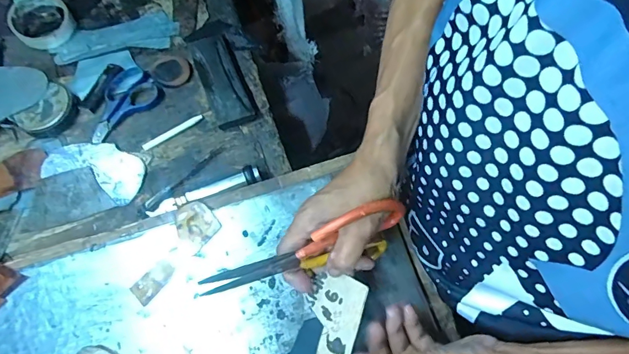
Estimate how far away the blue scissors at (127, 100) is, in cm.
57.5
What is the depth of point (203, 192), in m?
0.49
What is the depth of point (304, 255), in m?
0.35
